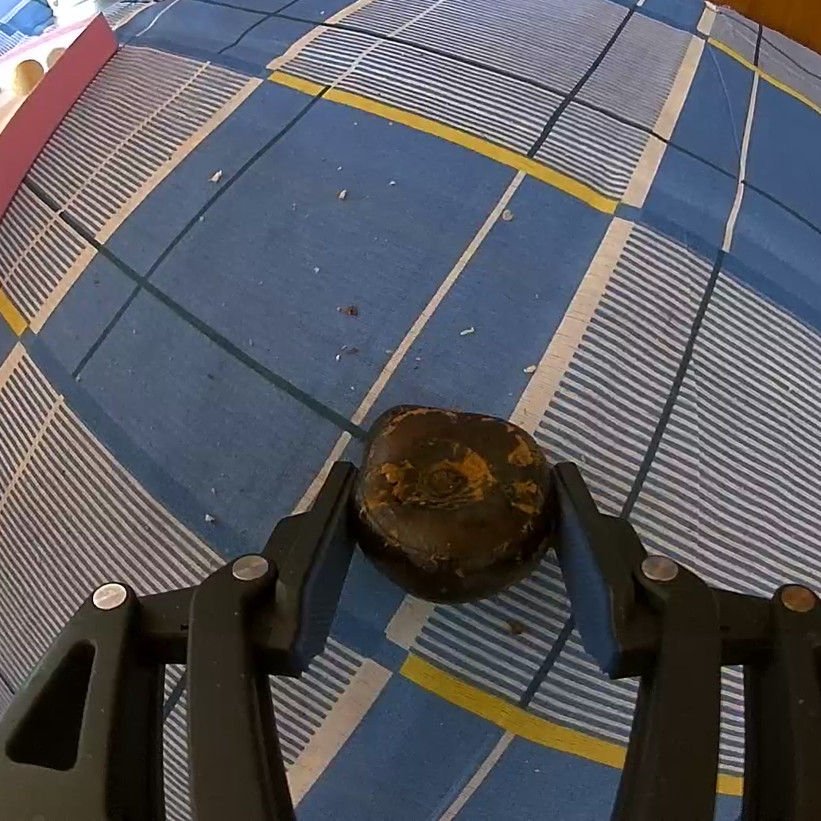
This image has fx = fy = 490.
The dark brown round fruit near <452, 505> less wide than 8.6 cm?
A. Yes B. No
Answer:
A. Yes
